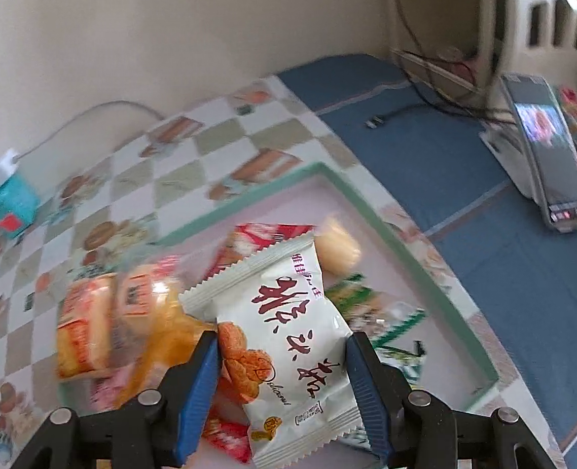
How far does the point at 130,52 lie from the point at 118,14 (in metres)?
0.069

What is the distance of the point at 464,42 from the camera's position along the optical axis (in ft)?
1.752

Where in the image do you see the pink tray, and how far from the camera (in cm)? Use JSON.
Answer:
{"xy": [427, 283], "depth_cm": 19.8}

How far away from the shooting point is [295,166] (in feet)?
1.070

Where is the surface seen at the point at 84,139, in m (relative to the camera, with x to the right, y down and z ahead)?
(-0.339, -0.166, 0.425)

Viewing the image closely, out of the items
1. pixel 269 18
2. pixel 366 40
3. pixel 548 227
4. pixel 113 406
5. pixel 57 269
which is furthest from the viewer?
pixel 366 40

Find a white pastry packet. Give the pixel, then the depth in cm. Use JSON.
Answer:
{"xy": [285, 349], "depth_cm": 11.3}

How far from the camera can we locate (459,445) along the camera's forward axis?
0.058m

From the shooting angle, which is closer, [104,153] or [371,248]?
[371,248]

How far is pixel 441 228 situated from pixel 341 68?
0.352m

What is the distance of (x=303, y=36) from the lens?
462 millimetres

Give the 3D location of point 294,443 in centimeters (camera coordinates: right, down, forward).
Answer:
(0.3, 8.3, 10.4)

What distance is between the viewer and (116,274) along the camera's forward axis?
23.1cm

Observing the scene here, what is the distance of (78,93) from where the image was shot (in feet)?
1.212

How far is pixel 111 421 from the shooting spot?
64 mm

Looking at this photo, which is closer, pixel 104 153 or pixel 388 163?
pixel 388 163

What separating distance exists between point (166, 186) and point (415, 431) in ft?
1.175

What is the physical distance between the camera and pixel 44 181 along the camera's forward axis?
0.428 meters

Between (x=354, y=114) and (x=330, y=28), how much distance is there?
0.234 metres
